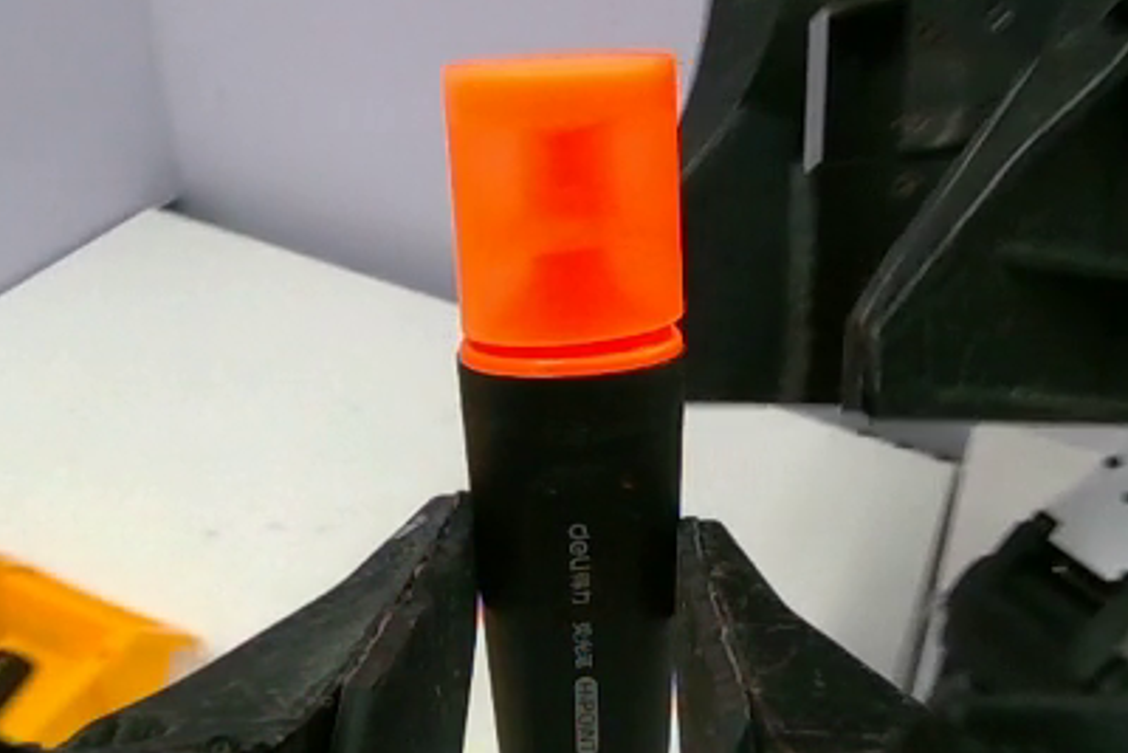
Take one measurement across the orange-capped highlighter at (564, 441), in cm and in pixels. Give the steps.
Real size ≈ 2.6 cm
Endpoints: (466, 443), (680, 439)
Size in pixels = sqrt((680 - 466)^2 + (443 - 439)^2) = 214 px
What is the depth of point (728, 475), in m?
0.748
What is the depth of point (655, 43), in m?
0.737
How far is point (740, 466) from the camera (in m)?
0.754
